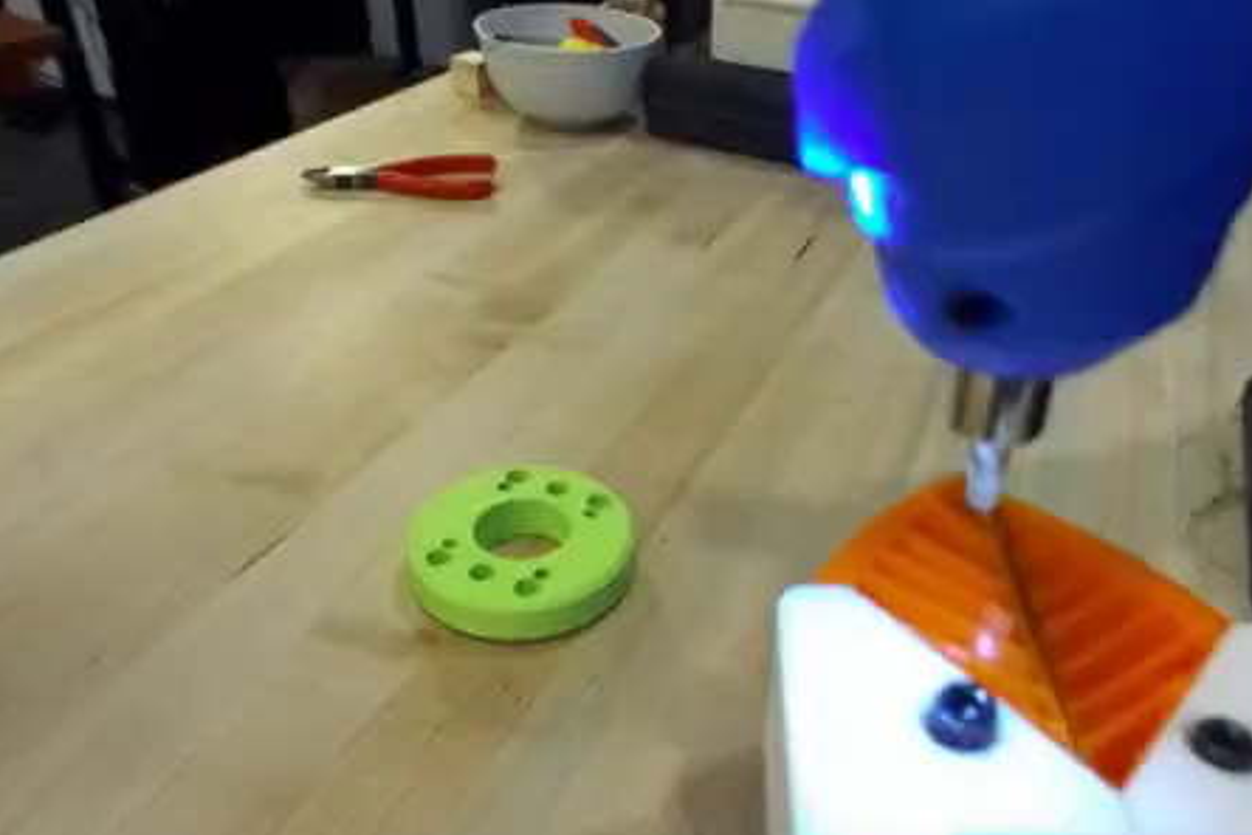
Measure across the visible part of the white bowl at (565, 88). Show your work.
Physical size ~ 12.4 cm
Edge pixels: (486, 64), (644, 64)
Size in pixels = 644 - 486 = 158 px
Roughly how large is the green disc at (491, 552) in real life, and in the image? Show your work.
Physical size ~ 8.5 cm
Edge pixels: (407, 552), (633, 552)
Size in pixels = 633 - 407 = 226 px
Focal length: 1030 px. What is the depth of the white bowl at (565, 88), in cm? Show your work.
Distance from the camera = focal length * physical size / size in pixels = 1030 * 12.4 / 158 = 80.8 cm
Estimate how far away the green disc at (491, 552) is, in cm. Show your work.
Distance from the camera = focal length * physical size / size in pixels = 1030 * 8.5 / 226 = 38.7 cm
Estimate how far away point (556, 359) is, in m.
0.552
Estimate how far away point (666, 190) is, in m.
0.760
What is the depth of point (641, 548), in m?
0.430
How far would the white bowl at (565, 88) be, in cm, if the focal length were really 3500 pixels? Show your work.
Distance from the camera = focal length * physical size / size in pixels = 3500 * 12.4 / 158 = 274.7 cm
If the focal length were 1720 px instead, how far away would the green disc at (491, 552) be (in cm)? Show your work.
Distance from the camera = focal length * physical size / size in pixels = 1720 * 8.5 / 226 = 64.7 cm
